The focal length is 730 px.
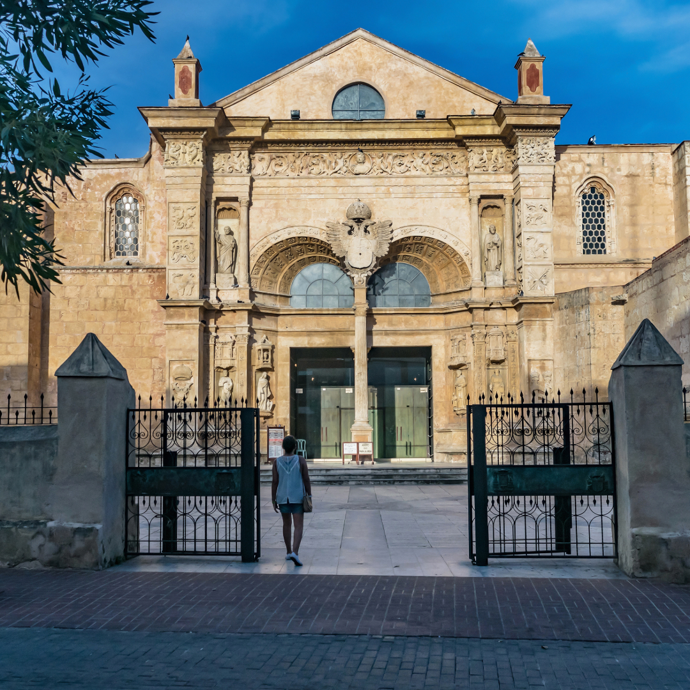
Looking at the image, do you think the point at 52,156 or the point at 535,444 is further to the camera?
the point at 535,444

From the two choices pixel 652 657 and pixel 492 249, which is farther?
pixel 492 249

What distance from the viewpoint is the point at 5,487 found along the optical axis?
9391 millimetres

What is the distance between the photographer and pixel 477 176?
79.6ft

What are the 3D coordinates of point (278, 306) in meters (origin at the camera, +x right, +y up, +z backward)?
(-2.28, 1.30, -24.98)

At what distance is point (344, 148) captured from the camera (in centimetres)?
2458

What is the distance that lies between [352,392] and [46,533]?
54.1ft

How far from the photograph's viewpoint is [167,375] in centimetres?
2300

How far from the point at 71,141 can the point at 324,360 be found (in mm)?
15575

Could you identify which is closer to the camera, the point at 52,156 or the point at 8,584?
the point at 8,584

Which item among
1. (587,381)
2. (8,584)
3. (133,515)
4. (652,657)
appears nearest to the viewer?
(652,657)

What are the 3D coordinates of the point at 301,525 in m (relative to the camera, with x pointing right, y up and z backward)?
(-0.57, -2.35, -9.52)

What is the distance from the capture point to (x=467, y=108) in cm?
2494

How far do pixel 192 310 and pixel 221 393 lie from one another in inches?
111

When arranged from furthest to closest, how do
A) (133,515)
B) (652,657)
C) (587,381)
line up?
(587,381)
(133,515)
(652,657)

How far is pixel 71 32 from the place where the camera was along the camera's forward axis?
33.4ft

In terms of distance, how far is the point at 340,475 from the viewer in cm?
2066

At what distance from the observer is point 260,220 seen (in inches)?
960

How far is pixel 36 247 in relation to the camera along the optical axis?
1178 centimetres

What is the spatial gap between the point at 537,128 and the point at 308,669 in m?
21.1

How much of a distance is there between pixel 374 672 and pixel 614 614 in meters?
2.83

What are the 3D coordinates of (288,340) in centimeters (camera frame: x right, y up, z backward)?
(-194, 14, -2508)

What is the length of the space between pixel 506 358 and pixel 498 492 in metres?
14.8
